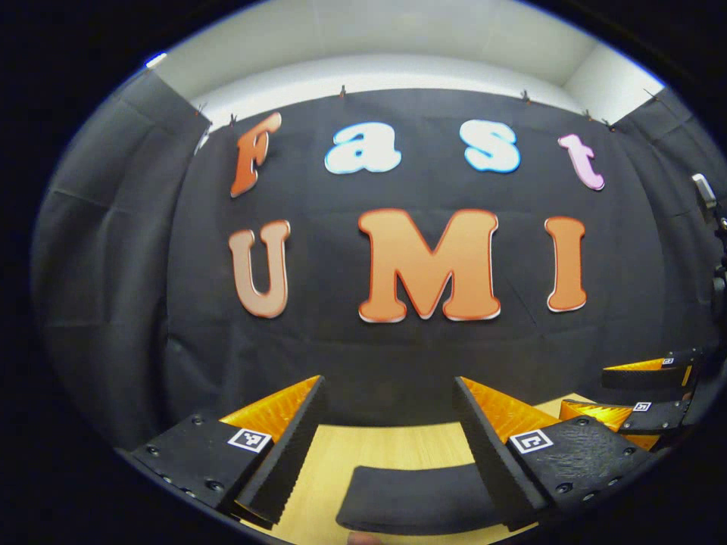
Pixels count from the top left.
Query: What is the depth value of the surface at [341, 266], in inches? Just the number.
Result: 23.9
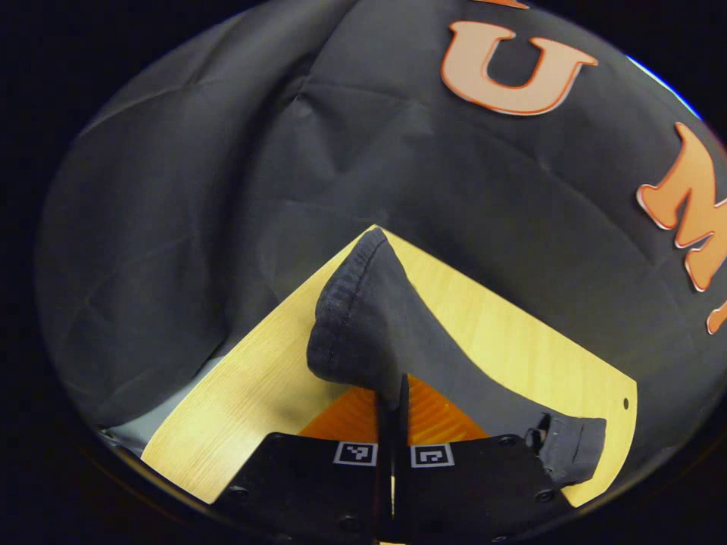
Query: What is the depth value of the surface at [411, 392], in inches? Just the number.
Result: 4.5
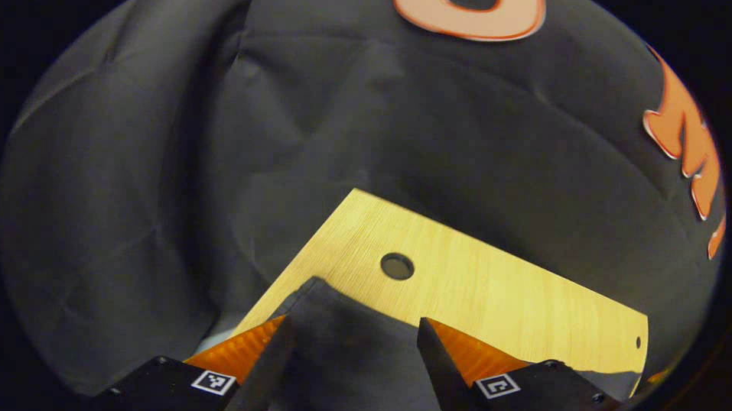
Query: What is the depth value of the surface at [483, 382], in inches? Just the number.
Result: 2.3
